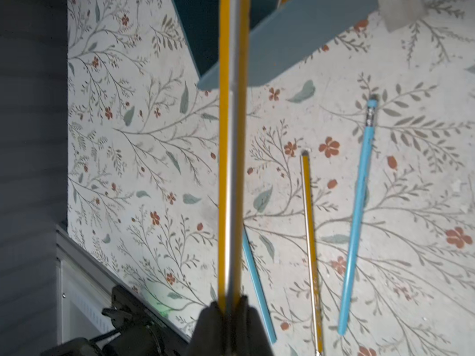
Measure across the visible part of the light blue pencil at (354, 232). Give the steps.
Physical size ≈ 18.9 cm
Opposite edges: (341, 335), (373, 97)
Apparent size = √((373 - 341)² + (335 - 97)²) = 240 px
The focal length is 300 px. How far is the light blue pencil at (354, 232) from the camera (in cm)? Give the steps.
Distance = focal length × physical size / apparent size = 300 × 18.9 / 240 = 23.6 cm
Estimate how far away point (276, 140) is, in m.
0.281
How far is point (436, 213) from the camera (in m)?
0.212
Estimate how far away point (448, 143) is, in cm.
20.3
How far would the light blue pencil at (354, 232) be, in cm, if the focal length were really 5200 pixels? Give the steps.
Distance = focal length × physical size / apparent size = 5200 × 18.9 / 240 = 409.5 cm
